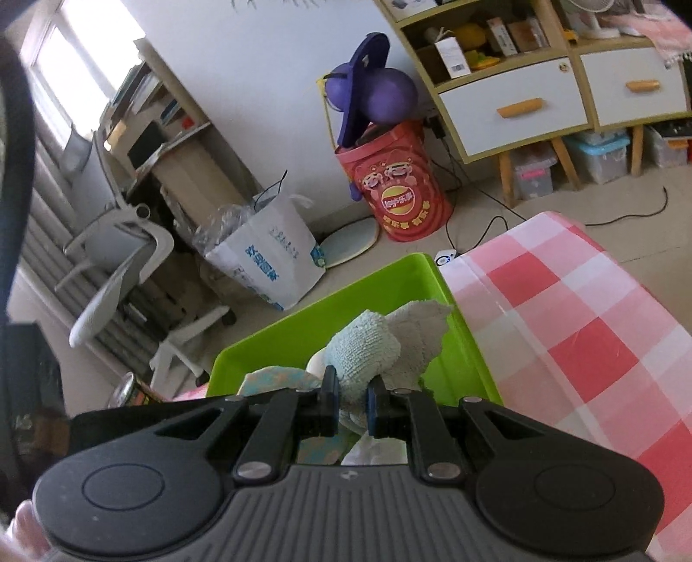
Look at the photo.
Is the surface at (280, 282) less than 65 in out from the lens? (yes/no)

Yes.

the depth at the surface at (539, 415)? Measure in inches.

About 7.1 in from the camera.

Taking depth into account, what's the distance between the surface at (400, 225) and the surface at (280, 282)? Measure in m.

0.430 m

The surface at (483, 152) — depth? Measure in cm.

Around 69.9 cm.

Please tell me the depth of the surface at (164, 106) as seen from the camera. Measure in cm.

It's roughly 108.3 cm from the lens.

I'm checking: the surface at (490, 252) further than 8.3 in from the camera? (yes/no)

Yes.

